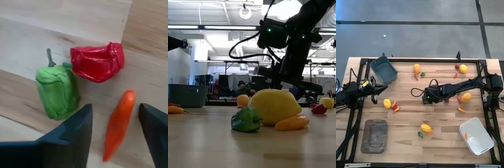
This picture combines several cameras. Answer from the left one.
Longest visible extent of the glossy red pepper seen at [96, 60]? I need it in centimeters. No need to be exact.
Approximately 3 cm.
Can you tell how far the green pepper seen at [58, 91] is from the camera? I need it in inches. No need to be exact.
Approximately 4 in.
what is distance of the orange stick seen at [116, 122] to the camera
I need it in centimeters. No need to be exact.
Approximately 11 cm.
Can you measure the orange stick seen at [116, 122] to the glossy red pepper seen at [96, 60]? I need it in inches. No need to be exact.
Approximately 2 in.
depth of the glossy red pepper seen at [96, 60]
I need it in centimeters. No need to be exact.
Approximately 9 cm.
